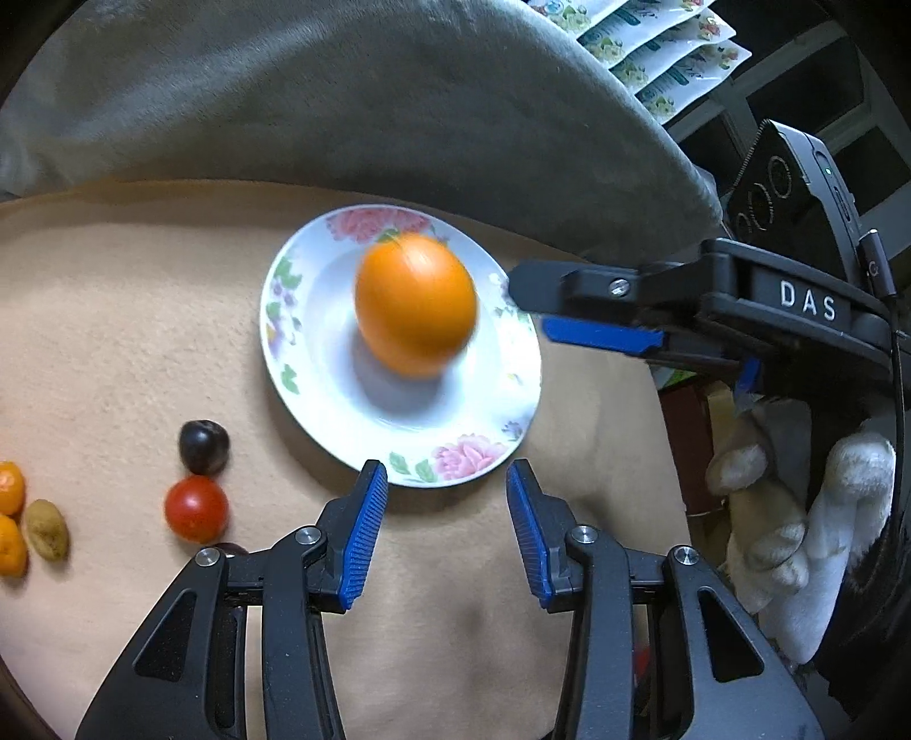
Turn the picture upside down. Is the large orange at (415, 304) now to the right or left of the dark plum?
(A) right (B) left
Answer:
B
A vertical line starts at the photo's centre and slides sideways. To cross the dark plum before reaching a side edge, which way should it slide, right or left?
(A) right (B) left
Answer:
B
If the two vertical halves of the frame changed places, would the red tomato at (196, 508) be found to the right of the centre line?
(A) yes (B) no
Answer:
A
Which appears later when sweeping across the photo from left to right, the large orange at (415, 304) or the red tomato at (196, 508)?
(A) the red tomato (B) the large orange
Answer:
B
